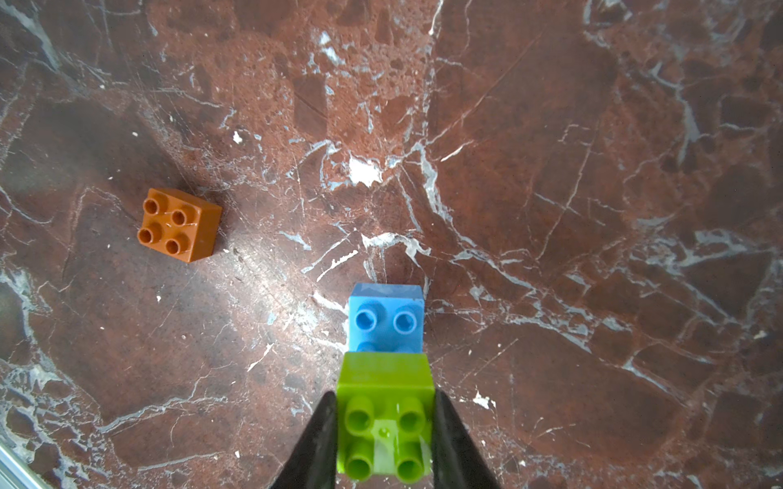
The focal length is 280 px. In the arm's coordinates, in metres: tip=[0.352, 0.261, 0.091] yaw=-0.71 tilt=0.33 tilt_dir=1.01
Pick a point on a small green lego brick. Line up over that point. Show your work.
Small green lego brick: pixel (384, 384)
Going straight down, the gripper lands at: (384, 403)
Error right in the image: about 0.001 m
Error up in the image: about 0.010 m
Image right, in the arm's axes = (cos(yaw), sin(yaw)) = (cos(-0.71), sin(-0.71)) = (0.758, -0.652)
Image up, in the arm's axes = (-sin(yaw), cos(yaw)) = (0.652, 0.758)
Move = error right * image right + error up * image up = 0.001 * (0.758, -0.652) + 0.010 * (0.652, 0.758) = (0.007, 0.007) m
Target = tip + move = (0.352, 0.261) + (0.007, 0.007) = (0.359, 0.268) m
Distance to move = sqrt(0.007^2 + 0.007^2) = 0.010 m
Lined up to begin with (within 0.02 m)? 0.010 < 0.02, so yes
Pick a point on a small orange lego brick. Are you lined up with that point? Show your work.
Small orange lego brick: pixel (180, 221)
Going straight down, the gripper lands at: (384, 403)
Error right in the image: about -0.118 m
Error up in the image: about 0.054 m
Image right, in the arm's axes = (cos(yaw), sin(yaw)) = (cos(-0.71), sin(-0.71)) = (0.758, -0.652)
Image up, in the arm's axes = (-sin(yaw), cos(yaw)) = (0.652, 0.758)
Move = error right * image right + error up * image up = -0.118 * (0.758, -0.652) + 0.054 * (0.652, 0.758) = (-0.054, 0.118) m
Target = tip + move = (0.352, 0.261) + (-0.054, 0.118) = (0.298, 0.379) m
Distance to move = sqrt((-0.054)^2 + 0.118^2) = 0.130 m
Lined up (within 0.02 m)? 0.130 >= 0.02, so no
